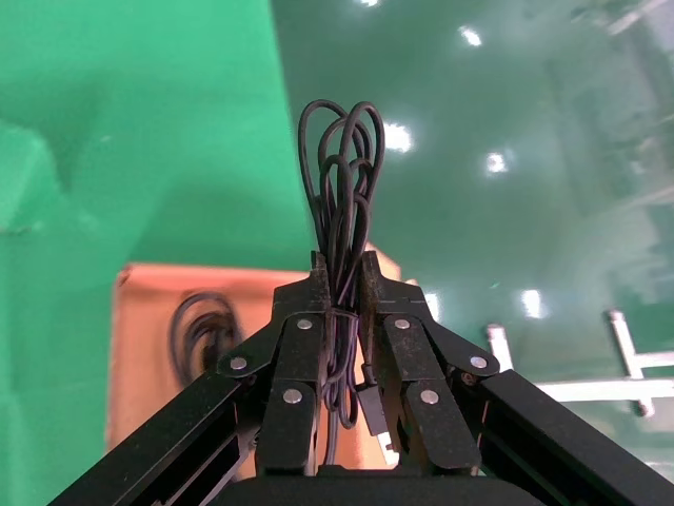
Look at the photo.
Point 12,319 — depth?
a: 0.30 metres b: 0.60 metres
a
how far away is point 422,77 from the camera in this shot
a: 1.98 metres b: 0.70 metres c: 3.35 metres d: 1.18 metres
a
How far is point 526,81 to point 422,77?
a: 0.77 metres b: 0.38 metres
a
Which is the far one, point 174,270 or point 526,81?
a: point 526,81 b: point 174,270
a
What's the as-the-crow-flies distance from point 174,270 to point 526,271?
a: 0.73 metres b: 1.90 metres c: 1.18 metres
b
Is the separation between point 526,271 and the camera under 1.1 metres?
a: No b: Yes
a
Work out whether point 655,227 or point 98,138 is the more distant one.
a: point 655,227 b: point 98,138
a
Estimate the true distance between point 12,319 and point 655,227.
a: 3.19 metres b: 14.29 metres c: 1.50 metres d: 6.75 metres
a
